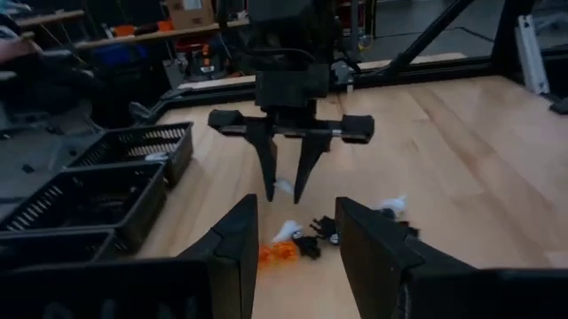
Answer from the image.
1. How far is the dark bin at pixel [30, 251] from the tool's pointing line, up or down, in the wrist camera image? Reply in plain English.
About 121 mm down.
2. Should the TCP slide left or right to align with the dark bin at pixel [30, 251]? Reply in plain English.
Left!
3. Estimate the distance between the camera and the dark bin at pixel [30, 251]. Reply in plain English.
277 mm or so.
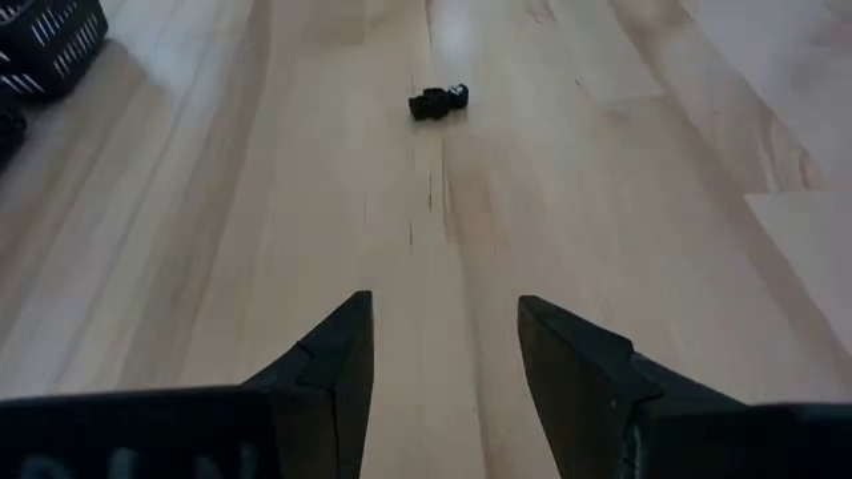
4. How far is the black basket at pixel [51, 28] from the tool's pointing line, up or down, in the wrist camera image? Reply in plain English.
About 91 mm up.
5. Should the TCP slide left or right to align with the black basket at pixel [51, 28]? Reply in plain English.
Left!
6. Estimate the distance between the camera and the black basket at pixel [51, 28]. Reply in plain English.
271 mm or so.
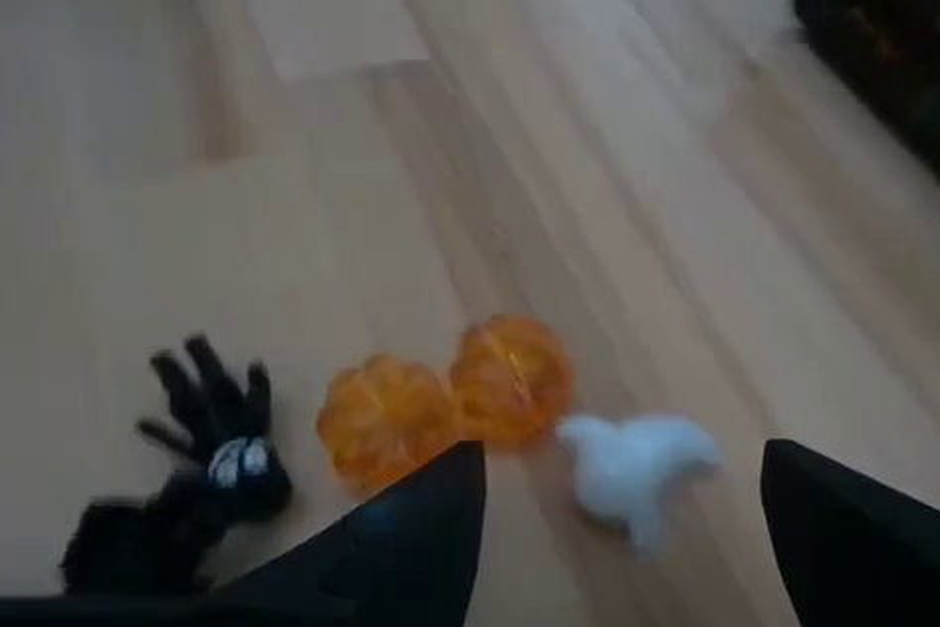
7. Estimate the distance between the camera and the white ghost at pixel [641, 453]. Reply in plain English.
117 mm or so.
